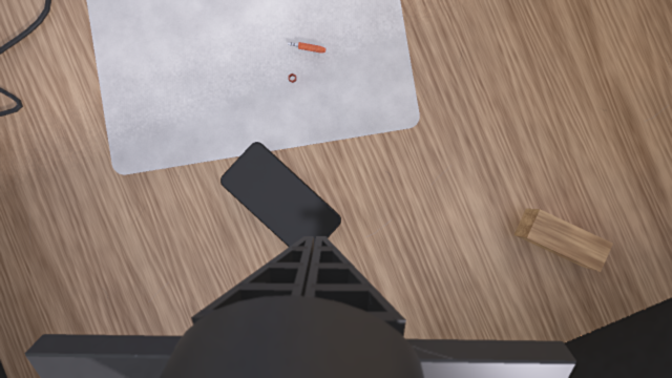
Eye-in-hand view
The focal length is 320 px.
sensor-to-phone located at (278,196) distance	391 millimetres.
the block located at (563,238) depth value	374 millimetres.
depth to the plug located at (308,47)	395 millimetres.
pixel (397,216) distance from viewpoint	400 millimetres.
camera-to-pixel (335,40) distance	403 millimetres.
